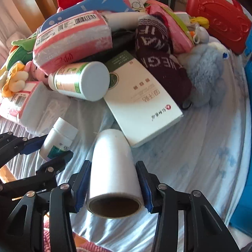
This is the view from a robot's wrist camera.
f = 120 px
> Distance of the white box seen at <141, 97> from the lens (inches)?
Roughly 5.5in from the viewpoint.
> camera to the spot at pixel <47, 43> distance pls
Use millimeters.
106mm, roughly.
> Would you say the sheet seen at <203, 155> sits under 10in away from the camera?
yes
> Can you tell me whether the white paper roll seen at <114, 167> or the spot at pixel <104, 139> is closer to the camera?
The white paper roll seen at <114, 167>, it seems.
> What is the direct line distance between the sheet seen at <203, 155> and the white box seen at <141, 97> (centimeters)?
Close to 12.7cm.
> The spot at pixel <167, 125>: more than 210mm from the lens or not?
no
